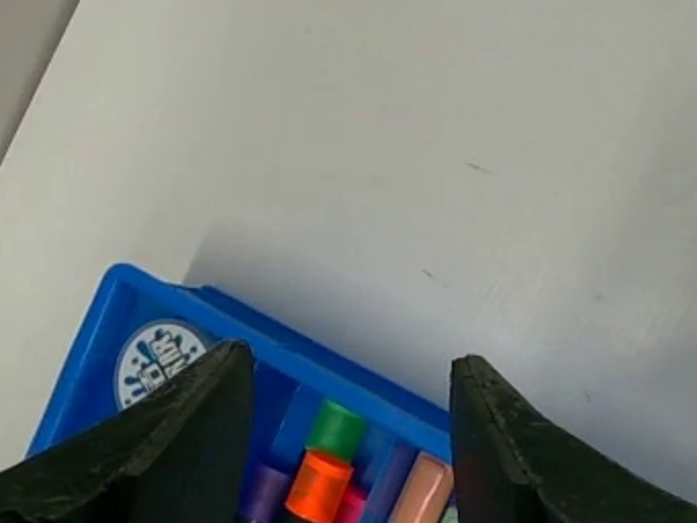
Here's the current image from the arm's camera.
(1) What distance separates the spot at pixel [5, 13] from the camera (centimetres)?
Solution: 53.0 centimeters
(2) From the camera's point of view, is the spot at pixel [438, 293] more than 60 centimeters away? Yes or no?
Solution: no
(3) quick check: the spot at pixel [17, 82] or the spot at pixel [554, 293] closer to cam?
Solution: the spot at pixel [554, 293]
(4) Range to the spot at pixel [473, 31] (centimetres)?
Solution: 45.1 centimeters
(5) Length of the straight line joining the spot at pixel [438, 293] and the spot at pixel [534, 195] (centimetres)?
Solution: 7.4 centimeters
